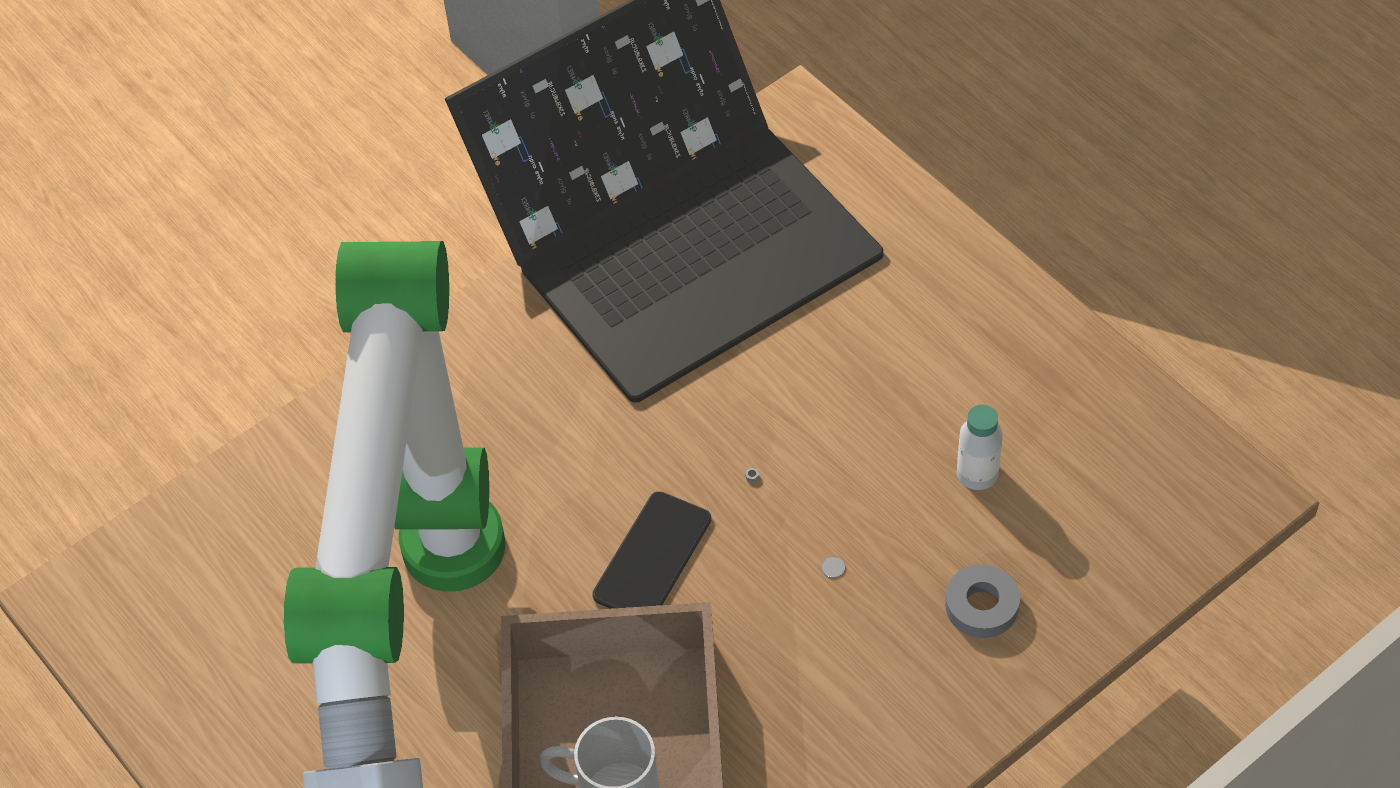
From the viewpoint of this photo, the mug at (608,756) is 2.3m away.
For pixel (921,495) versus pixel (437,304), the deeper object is pixel (921,495).
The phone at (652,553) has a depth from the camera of 2.5m.
